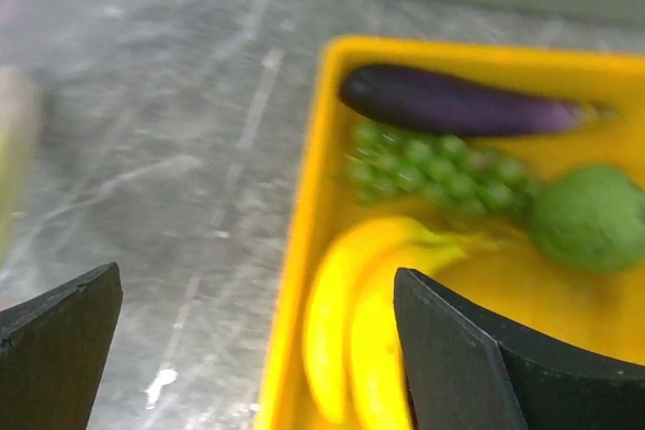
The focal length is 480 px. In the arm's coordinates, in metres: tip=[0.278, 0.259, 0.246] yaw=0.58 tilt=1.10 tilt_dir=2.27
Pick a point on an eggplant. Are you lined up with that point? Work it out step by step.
Eggplant: pixel (417, 99)
Spot straight below the gripper: (329, 301)
Error right in the picture ≈ 0.065 m
Error up in the picture ≈ 0.140 m
Picture right, in the arm's axes = (cos(yaw), sin(yaw)) = (cos(0.58), sin(0.58)) = (0.836, 0.548)
Picture up, in the arm's axes = (-sin(yaw), cos(yaw)) = (-0.548, 0.836)
Move = error right × picture right + error up × picture up = 0.065 × (0.836, 0.548) + 0.140 × (-0.548, 0.836) = (-0.022, 0.153) m
Target = tip + move = (0.278, 0.259) + (-0.022, 0.153) = (0.256, 0.412) m
Length of the move = √((-0.022)² + 0.153²) = 0.155 m
Lined up (within 0.02 m)? 0.155 ≥ 0.02, so no
